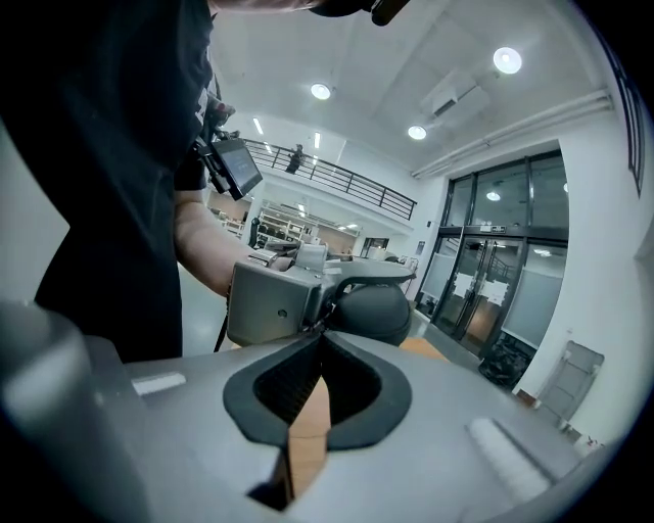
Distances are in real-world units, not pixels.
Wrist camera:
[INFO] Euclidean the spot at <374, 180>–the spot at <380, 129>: 5 ft
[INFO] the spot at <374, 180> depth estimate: 15 ft
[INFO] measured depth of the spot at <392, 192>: 15 ft
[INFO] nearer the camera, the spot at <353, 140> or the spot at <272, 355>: the spot at <272, 355>
